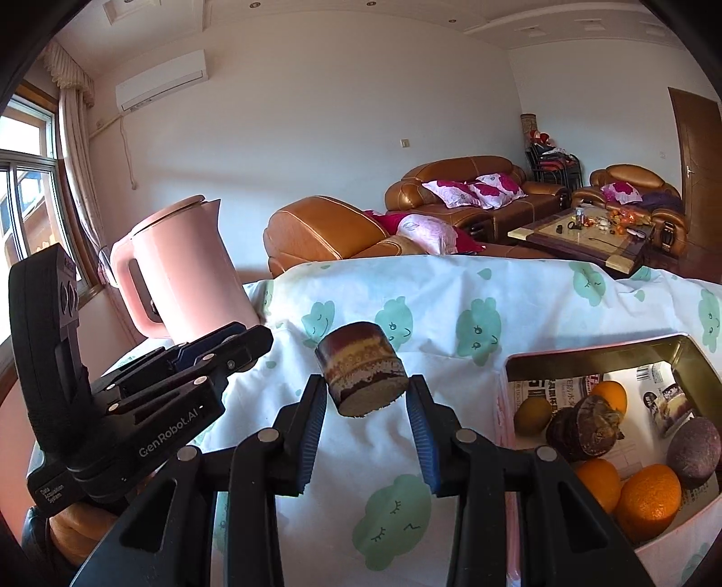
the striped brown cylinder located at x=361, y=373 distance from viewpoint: 10.2 cm
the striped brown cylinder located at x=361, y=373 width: 3.0 cm
